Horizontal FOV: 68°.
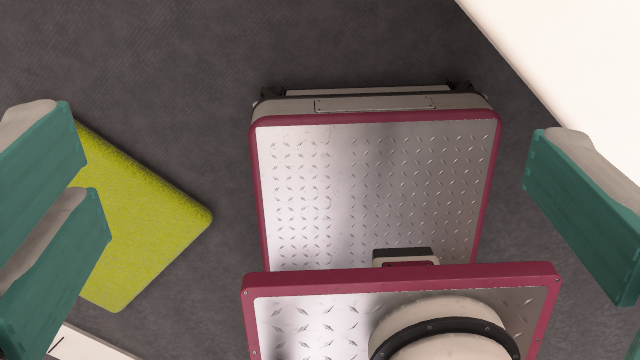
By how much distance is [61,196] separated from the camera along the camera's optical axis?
5.00 inches

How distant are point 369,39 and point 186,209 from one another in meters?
0.658

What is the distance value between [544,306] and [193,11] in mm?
924

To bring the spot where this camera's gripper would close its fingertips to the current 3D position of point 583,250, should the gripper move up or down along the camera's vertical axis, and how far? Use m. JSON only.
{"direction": "down", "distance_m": 0.020}

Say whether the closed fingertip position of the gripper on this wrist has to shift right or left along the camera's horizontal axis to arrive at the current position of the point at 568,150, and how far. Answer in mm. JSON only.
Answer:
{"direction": "right", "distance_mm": 64}

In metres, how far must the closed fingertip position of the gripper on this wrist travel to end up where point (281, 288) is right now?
0.394

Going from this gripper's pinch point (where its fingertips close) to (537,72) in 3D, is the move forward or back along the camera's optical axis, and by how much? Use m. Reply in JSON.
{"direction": "forward", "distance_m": 0.268}

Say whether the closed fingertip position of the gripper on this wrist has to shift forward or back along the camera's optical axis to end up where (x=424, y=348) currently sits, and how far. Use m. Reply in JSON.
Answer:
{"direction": "forward", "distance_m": 0.343}

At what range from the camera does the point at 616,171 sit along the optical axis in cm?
11.0

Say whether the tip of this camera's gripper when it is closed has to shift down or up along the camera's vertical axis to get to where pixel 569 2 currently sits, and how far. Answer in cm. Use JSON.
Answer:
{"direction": "up", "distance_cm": 13.4}

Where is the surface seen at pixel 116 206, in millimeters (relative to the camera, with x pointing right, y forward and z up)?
(-548, 1282, -71)

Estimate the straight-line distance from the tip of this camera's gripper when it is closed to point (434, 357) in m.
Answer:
0.394

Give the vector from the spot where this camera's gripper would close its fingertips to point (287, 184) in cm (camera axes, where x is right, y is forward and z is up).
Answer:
(-6.9, 91.7, -1.4)

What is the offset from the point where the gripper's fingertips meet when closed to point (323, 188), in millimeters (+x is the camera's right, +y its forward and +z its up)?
(10, 926, -23)

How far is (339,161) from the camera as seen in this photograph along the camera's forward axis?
102.2 centimetres

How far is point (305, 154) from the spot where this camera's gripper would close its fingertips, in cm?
87.9

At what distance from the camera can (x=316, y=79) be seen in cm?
117.1

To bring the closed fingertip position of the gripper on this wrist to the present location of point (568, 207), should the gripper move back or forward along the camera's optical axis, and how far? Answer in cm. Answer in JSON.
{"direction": "back", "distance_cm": 2.0}

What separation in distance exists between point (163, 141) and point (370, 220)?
580mm

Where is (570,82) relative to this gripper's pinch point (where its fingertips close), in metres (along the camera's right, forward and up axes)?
(0.216, 0.274, 0.079)
